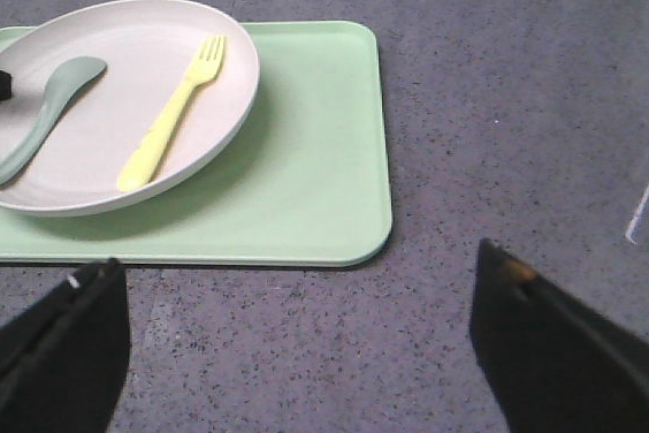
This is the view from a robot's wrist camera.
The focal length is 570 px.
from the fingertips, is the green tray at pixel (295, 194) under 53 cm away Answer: Yes.
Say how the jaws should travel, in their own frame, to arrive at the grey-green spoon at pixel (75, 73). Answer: It's 7.2 in left, 1.7 in down and 14.7 in forward.
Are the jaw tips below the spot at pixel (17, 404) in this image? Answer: No.
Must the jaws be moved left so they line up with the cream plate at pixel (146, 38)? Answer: Yes.
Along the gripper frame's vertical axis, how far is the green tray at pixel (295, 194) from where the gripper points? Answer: The TCP, moving up or down in gripper coordinates to center on the green tray at pixel (295, 194), needs to go 3.8 in down.
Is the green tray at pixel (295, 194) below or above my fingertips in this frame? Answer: The green tray at pixel (295, 194) appears above the fingertips in the frame.
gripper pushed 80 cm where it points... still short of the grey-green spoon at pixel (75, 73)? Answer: No.
